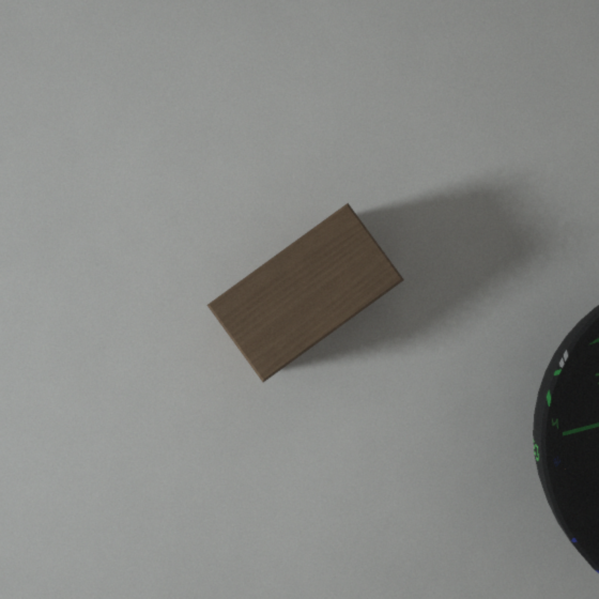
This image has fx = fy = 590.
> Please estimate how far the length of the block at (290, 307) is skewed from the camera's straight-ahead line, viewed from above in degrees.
around 54°
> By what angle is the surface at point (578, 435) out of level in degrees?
around 0°
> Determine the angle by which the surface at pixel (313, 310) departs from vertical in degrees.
around 90°
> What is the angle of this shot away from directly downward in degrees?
around 1°
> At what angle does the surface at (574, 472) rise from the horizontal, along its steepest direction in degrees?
around 45°
